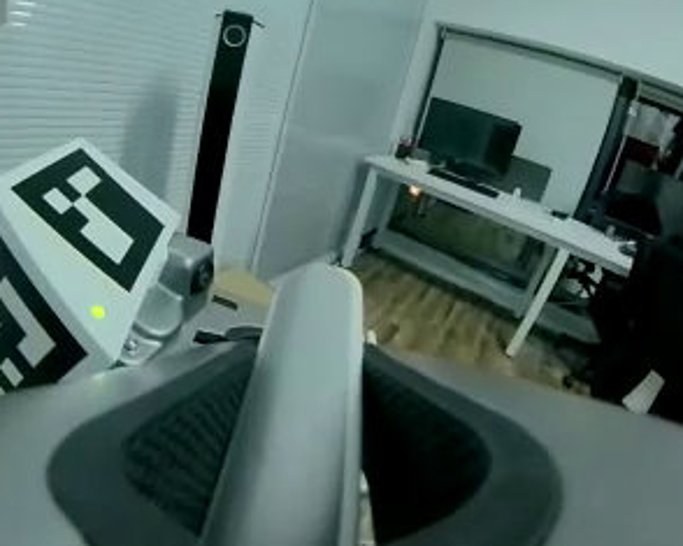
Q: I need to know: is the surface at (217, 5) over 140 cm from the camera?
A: no
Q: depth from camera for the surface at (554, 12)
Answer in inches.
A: 67.2 in
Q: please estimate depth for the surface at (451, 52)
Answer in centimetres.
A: 218.4 cm
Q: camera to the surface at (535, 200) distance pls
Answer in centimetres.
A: 214.4 cm
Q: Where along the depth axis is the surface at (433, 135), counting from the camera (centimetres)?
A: 218.0 cm
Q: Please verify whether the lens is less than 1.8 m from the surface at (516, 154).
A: no
